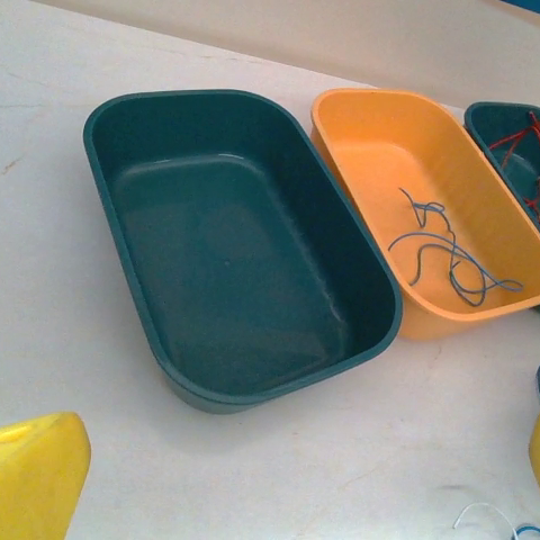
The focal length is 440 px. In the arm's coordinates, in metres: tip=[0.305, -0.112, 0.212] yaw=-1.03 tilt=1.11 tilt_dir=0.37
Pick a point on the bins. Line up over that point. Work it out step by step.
Bins: pixel (244, 281)
Spot straight below the gripper: (196, 531)
Offset right in the image ~ 0.013 m
Offset up in the image ~ 0.166 m
Image right, in the arm's axes = (cos(yaw), sin(yaw)) = (cos(-1.03), sin(-1.03)) = (0.515, -0.857)
Image up, in the arm's axes = (-sin(yaw), cos(yaw)) = (0.857, 0.515)
Move = offset right * image right + offset up * image up = 0.013 * (0.515, -0.857) + 0.166 * (0.857, 0.515) = (0.149, 0.074) m
New position = tip + move = (0.305, -0.112) + (0.149, 0.074) = (0.454, -0.038) m
Length of the move = sqrt(0.149**2 + 0.074**2) = 0.166 m
Lined up before the move (within 0.02 m)? 0.166 >= 0.02, so no
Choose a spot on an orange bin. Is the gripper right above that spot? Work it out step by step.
Orange bin: pixel (335, 107)
Spot straight below the gripper: (196, 531)
Offset right in the image ~ 0.076 m
Offset up in the image ~ 0.340 m
Image right, in the arm's axes = (cos(yaw), sin(yaw)) = (cos(-1.03), sin(-1.03)) = (0.515, -0.857)
Image up, in the arm's axes = (-sin(yaw), cos(yaw)) = (0.857, 0.515)
Move = offset right * image right + offset up * image up = 0.076 * (0.515, -0.857) + 0.340 * (0.857, 0.515) = (0.331, 0.110) m
New position = tip + move = (0.305, -0.112) + (0.331, 0.110) = (0.636, -0.002) m
Length of the move = sqrt(0.331**2 + 0.110**2) = 0.349 m
Lined up (within 0.02 m)? 0.349 >= 0.02, so no
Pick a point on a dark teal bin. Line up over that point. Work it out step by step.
Dark teal bin: pixel (93, 118)
Spot straight below the gripper: (196, 531)
Offset right in the image ~ -0.110 m
Offset up in the image ~ 0.231 m
Image right, in the arm's axes = (cos(yaw), sin(yaw)) = (cos(-1.03), sin(-1.03)) = (0.515, -0.857)
Image up, in the arm's axes = (-sin(yaw), cos(yaw)) = (0.857, 0.515)
Move = offset right * image right + offset up * image up = -0.110 * (0.515, -0.857) + 0.231 * (0.857, 0.515) = (0.141, 0.213) m
New position = tip + move = (0.305, -0.112) + (0.141, 0.213) = (0.446, 0.101) m
Length of the move = sqrt(0.141**2 + 0.213**2) = 0.255 m
Lined up before the move (within 0.02 m)? 0.255 >= 0.02, so no
